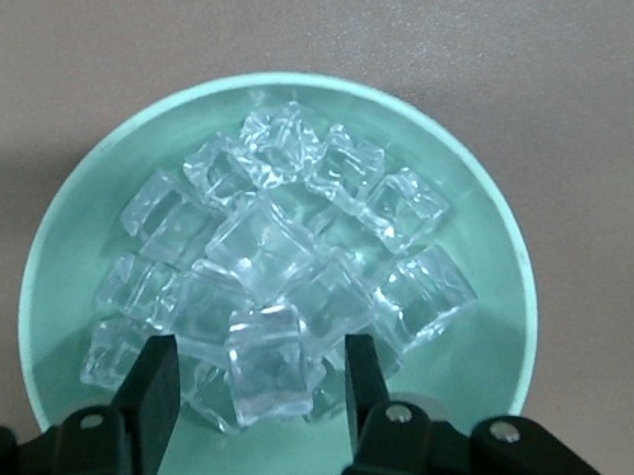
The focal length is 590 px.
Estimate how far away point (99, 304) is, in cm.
17.2
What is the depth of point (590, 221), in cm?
20.4
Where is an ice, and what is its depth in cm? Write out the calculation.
Position in the image: (267, 354)
Edge pixels: (257, 310), (274, 415)
Size in pixels = √((274 − 257)² + (415 − 310)²) = 106 px
Actual size ≈ 2.9 cm
Depth = focal length × actual size ÷ size in pixels = 590 × 2.9 ÷ 106 = 16.1 cm
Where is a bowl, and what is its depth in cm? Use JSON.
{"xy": [283, 463], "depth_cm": 17.8}
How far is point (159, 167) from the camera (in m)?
0.17
